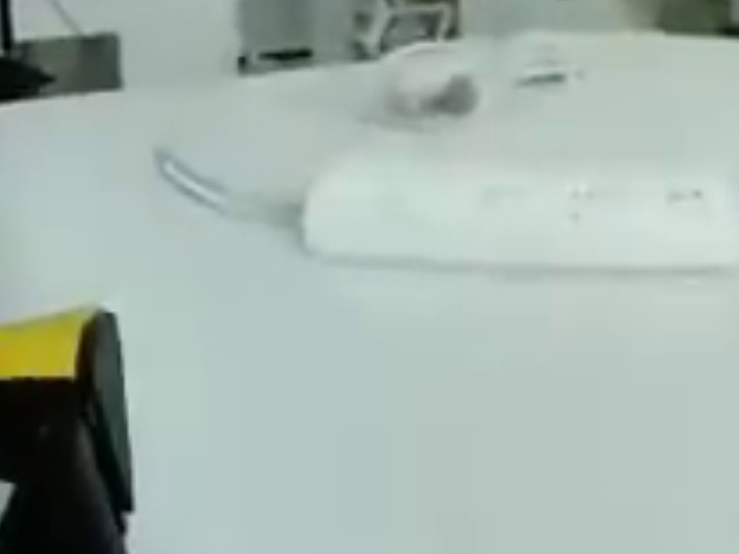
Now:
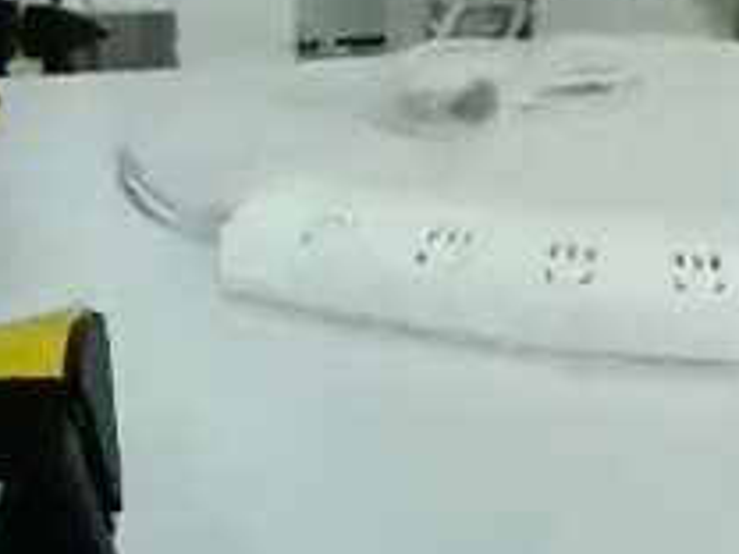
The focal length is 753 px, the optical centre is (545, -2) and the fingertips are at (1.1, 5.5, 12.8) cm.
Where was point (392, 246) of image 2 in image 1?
[439, 214]
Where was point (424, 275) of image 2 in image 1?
[477, 226]
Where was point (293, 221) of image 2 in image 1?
[362, 198]
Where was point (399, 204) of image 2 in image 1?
[442, 179]
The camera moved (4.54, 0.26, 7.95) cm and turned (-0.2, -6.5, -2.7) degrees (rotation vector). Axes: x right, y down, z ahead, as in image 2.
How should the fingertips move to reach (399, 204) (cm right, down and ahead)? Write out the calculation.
Same point in image 1: (442, 179)
Lens distortion: small
Without the rotation = (442, 179) rotated by (0.2, 6.5, 2.7) degrees = (520, 172)
Parallax in x = 520 − 399 = 121 px
Pixels from centre = 520 − 545 = -25 px
Depth = (focal length × move right − pixels from centre × move ahead) ÷ parallax = (753 × 4.54 − (-25) × 7.95) ÷ 121 = (3418.62 − (-198.75)) ÷ 121 = 3617.37 ÷ 121 = 29.9 cm
Right of the camera ≈ -6.0 cm
Down from the camera ≈ 8.5 cm
Offset = (right, down, depth) − fingertips = (-6.0, 8.5, 29.9) − (1.1, 5.5, 12.8) = (-7.1, 3.0, 17.1) cm
Between the fingers? no
